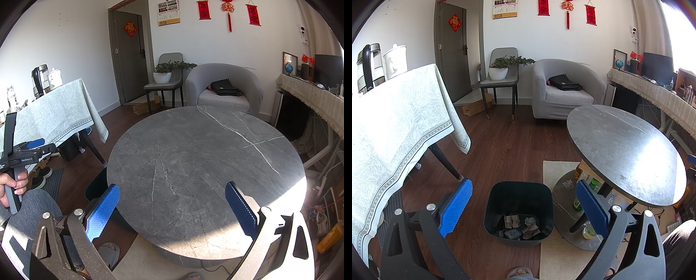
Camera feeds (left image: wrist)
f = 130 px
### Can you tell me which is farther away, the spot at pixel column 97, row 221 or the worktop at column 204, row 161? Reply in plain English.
Of the spot at pixel column 97, row 221 and the worktop at column 204, row 161, the more distant from the viewpoint is the worktop at column 204, row 161.

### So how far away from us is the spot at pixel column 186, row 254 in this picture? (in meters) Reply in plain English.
The spot at pixel column 186, row 254 is at a depth of 0.118 meters.

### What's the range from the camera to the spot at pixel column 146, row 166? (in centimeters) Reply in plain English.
The spot at pixel column 146, row 166 sits 25.2 centimeters from the camera.

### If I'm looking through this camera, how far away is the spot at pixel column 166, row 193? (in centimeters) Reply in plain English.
The spot at pixel column 166, row 193 is at a depth of 19.9 centimeters.

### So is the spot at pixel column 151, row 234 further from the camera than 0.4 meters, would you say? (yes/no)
No

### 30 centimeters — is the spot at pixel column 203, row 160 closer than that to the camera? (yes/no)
Yes

